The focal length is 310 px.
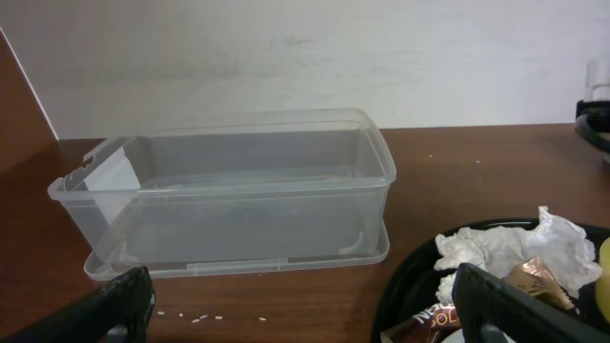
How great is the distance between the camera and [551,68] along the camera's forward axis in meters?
0.55

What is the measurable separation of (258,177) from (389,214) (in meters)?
0.20

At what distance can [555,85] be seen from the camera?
0.57m

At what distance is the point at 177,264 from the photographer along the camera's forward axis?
322mm

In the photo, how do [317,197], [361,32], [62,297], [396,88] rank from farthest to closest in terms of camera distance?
[396,88] > [361,32] > [62,297] > [317,197]

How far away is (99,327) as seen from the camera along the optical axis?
71 millimetres

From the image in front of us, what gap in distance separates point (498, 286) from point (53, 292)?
38.9 cm

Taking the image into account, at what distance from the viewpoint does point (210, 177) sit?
46.7 cm

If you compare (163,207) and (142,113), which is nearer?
(163,207)

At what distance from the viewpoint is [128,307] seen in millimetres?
82

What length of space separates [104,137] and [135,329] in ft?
2.24

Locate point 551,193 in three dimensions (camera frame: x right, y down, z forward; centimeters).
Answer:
(33.0, 2.9, 41.2)

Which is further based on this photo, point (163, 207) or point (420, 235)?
point (420, 235)

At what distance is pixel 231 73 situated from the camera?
573 mm

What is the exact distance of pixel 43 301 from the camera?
0.30 meters

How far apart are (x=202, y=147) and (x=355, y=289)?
28.6 centimetres

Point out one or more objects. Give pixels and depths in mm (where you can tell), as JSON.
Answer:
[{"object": "clear box", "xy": [229, 191]}, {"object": "table", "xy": [219, 317], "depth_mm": 274}]

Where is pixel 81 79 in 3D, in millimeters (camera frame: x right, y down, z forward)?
(-426, -177, 582)
